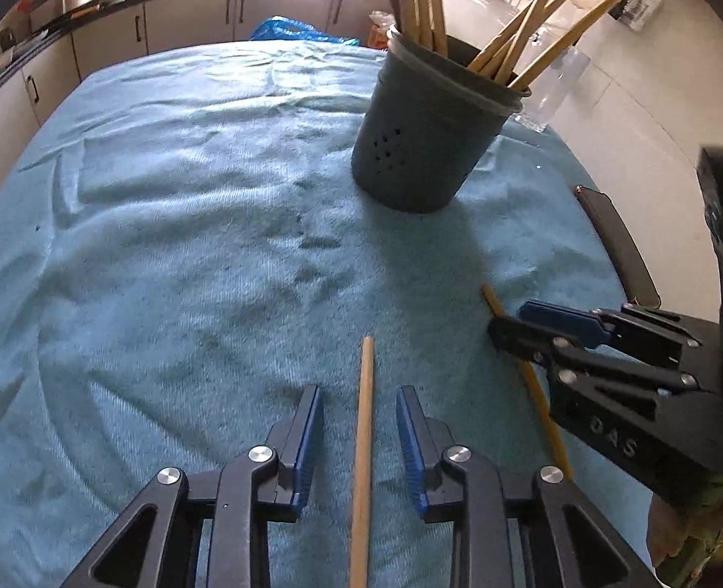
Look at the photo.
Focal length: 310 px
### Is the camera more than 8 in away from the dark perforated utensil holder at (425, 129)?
nope

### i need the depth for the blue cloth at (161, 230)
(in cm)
Depth: 14.5 cm.

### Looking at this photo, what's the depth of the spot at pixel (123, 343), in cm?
Somewhere near 11.3 cm.

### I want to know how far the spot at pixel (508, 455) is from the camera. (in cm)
Estimated at 13.3 cm.

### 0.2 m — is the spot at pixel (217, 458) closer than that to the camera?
yep

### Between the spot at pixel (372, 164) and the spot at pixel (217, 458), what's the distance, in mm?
It's about 173 mm.

